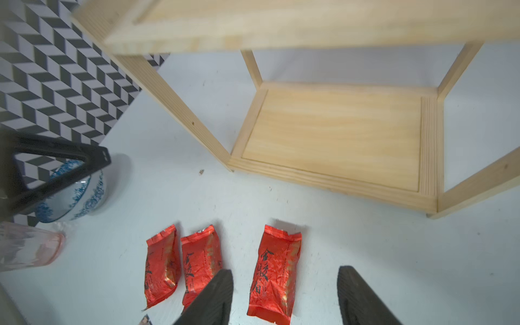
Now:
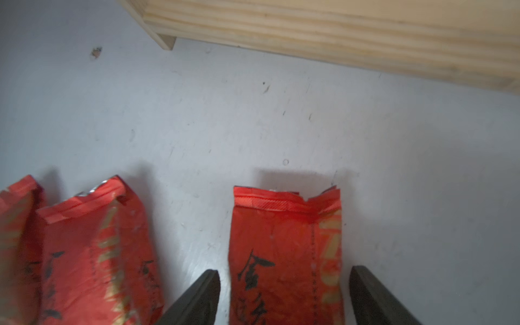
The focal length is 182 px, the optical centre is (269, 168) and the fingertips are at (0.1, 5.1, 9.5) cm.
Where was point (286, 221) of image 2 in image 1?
[280, 241]
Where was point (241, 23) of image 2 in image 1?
[261, 169]
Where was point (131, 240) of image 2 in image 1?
[216, 250]
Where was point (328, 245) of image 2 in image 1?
[293, 252]
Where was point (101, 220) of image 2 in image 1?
[207, 241]
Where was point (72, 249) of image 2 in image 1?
[196, 251]
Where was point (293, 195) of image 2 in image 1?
[284, 232]
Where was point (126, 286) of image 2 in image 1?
[215, 266]
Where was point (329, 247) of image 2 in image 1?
[293, 252]
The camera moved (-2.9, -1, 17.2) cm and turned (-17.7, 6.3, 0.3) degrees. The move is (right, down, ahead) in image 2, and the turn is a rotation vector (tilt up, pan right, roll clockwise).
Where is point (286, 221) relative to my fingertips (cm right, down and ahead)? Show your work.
Same point in image 1: (280, 241)
Lens distortion: small, but non-square pixels can throw off triangulation
Depth by eye ≈ 8.5 cm
Right of the camera ≈ 0.8 cm
Down from the camera ≈ 2.3 cm
From the fingertips = (right, down, depth) - fingertips = (0.8, 2.3, 8.5) - (0.1, 5.1, 9.5) = (0.7, -2.8, -1.0) cm
Between the fingers? no
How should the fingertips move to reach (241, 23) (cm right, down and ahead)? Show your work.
Same point in image 1: (261, 169)
Lens distortion: small, but non-square pixels can throw off triangulation
Depth by eye ≈ 10.3 cm
Right of the camera ≈ -1.6 cm
Down from the camera ≈ -7.7 cm
From the fingertips = (right, down, depth) - fingertips = (-1.6, -7.7, 10.3) - (0.1, 5.1, 9.5) = (-1.7, -12.8, 0.8) cm
Between the fingers? no
